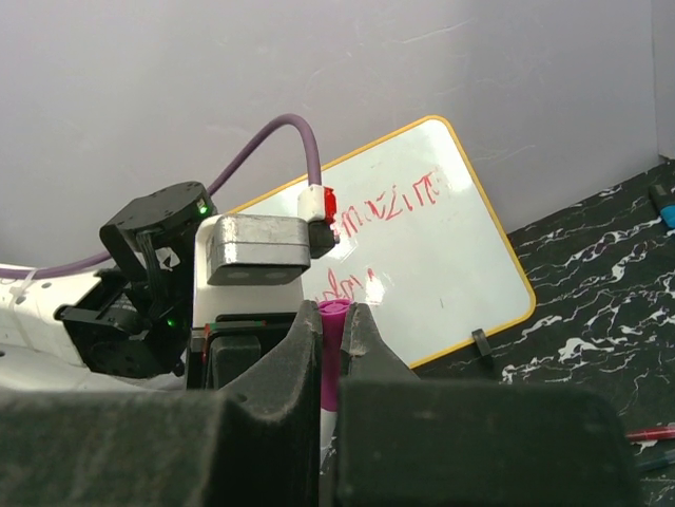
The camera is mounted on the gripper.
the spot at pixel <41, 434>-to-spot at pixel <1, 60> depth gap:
52.2 cm
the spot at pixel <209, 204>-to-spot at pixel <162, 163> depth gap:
35.3 cm
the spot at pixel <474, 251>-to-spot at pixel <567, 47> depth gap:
10.1 cm
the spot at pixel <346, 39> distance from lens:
59.4 cm
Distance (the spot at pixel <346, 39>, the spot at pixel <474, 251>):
31.9 cm
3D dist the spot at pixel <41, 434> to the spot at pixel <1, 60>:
68.4 cm
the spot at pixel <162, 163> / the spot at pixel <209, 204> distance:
39.8 cm
